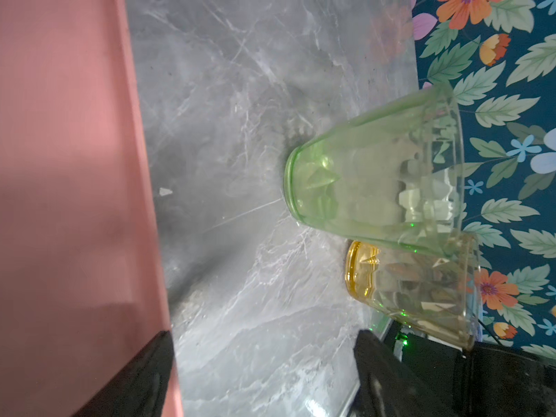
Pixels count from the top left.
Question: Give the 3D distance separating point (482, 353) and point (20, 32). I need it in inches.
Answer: Around 14.8 in.

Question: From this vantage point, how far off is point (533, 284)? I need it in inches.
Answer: Its depth is about 17.8 in.

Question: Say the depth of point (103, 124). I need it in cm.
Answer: Estimated at 9.0 cm.

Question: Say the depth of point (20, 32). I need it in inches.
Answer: About 2.9 in.

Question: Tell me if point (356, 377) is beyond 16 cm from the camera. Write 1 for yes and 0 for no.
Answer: 1

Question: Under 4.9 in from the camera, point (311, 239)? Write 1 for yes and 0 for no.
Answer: 0

